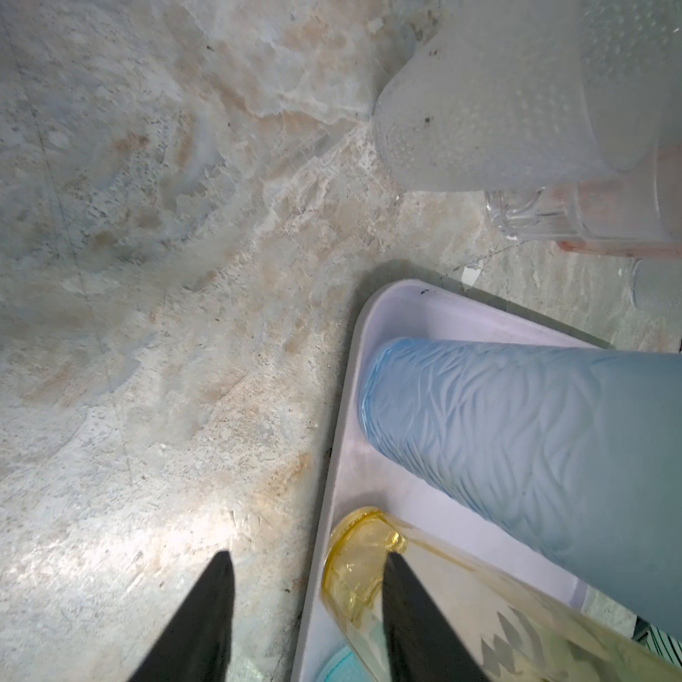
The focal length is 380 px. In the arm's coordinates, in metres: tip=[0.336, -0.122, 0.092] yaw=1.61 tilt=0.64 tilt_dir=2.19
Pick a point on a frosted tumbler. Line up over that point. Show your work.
Frosted tumbler: at (612, 453)
Spot straight below the gripper: (196, 451)
Gap right in the picture: about 0.084 m
Gap up in the picture: about 0.021 m
Picture right, in the arm's axes = (cos(yaw), sin(yaw)) = (cos(1.61), sin(1.61)) = (-0.039, 0.999)
Picture up, in the arm's axes = (-sin(yaw), cos(yaw)) = (-0.999, -0.039)
Move = gap right * picture right + gap up * picture up = 0.084 * (-0.039, 0.999) + 0.021 * (-0.999, -0.039) = (-0.024, 0.083) m
Target = tip + move = (0.336, -0.122) + (-0.024, 0.083) = (0.312, -0.039) m
Length of the move = sqrt((-0.024)^2 + 0.083^2) = 0.086 m
Lined up before the move (within 0.02 m)? 0.086 >= 0.02, so no
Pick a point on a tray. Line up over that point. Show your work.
Tray: at (411, 308)
Spot straight below the gripper: (196, 451)
Gap right in the picture: about 0.127 m
Gap up in the picture: about 0.055 m
Picture right, in the arm's axes = (cos(yaw), sin(yaw)) = (cos(1.61), sin(1.61)) = (-0.039, 0.999)
Picture up, in the arm's axes = (-sin(yaw), cos(yaw)) = (-0.999, -0.039)
Move = gap right * picture right + gap up * picture up = 0.127 * (-0.039, 0.999) + 0.055 * (-0.999, -0.039) = (-0.060, 0.125) m
Target = tip + move = (0.336, -0.122) + (-0.060, 0.125) = (0.276, 0.003) m
Length of the move = sqrt((-0.060)^2 + 0.125^2) = 0.139 m
Lined up before the move (within 0.02 m)? 0.139 >= 0.02, so no
